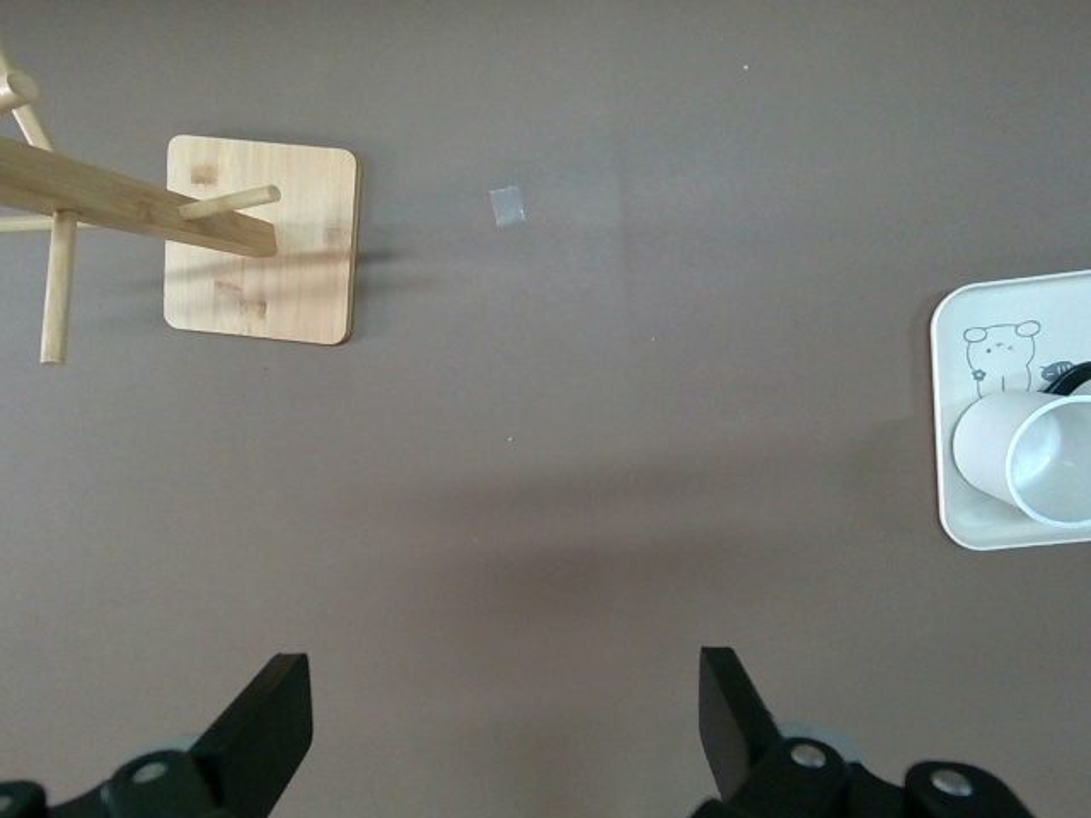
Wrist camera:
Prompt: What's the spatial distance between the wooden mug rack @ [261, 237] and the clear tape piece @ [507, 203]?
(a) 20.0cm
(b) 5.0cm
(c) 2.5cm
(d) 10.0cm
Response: (a)

